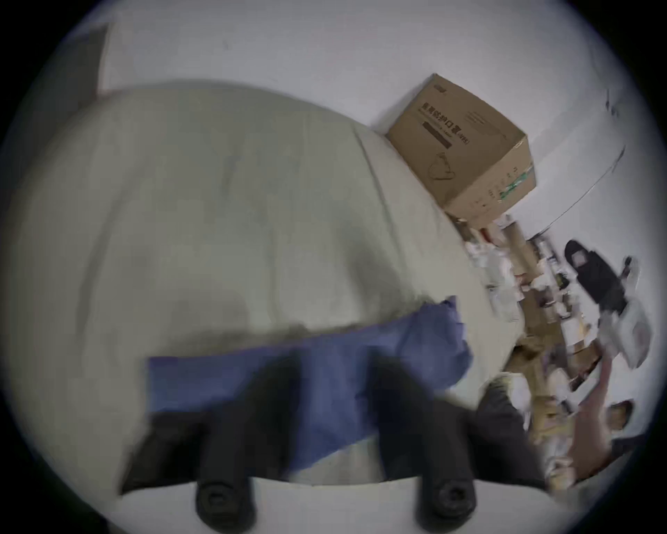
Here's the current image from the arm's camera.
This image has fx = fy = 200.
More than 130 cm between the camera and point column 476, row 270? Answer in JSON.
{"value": false}
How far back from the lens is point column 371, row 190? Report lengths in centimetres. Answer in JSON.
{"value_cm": 45.2}
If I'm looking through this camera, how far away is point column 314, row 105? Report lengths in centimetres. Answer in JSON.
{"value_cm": 68.2}
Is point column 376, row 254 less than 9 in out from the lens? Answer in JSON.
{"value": false}
